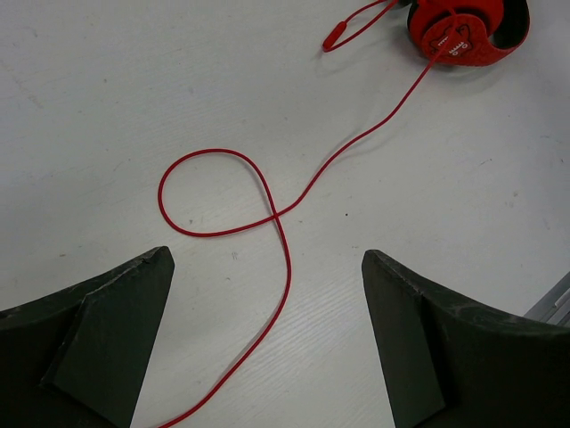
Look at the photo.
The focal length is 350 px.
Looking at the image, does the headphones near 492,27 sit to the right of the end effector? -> yes
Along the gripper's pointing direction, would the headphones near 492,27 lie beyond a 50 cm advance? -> no
